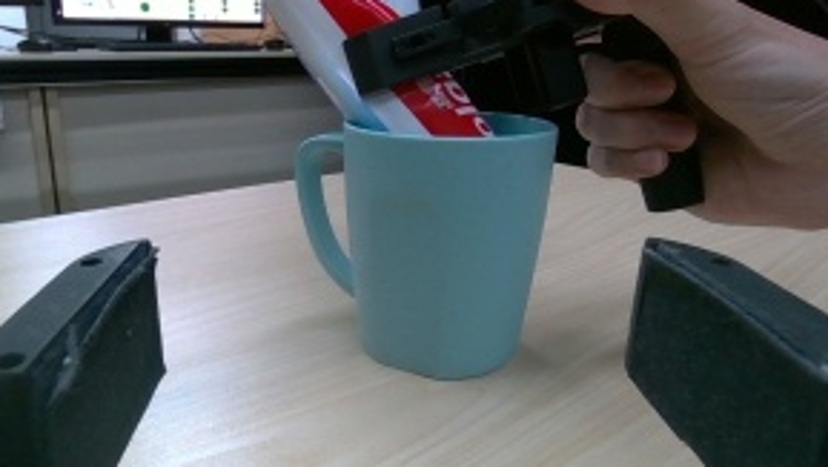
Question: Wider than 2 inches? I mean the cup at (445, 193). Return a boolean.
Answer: true

